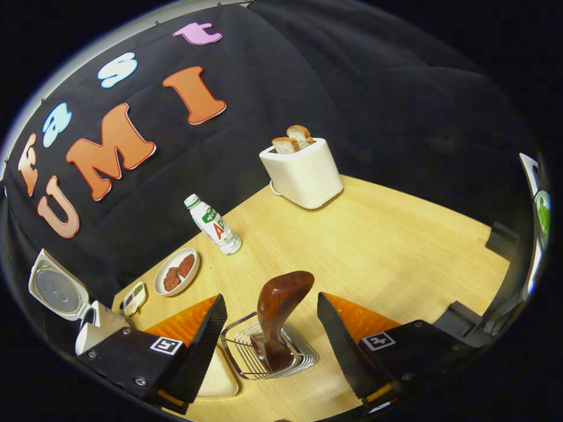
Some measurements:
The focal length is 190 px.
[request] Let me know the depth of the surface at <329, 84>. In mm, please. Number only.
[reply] 601
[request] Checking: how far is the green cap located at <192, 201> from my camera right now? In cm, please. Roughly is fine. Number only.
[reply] 38
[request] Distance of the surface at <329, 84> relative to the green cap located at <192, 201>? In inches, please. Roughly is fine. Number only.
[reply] 29
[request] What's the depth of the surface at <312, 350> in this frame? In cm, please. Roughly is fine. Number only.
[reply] 19
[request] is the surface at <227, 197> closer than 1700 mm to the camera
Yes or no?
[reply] yes
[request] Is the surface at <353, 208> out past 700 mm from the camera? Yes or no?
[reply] no
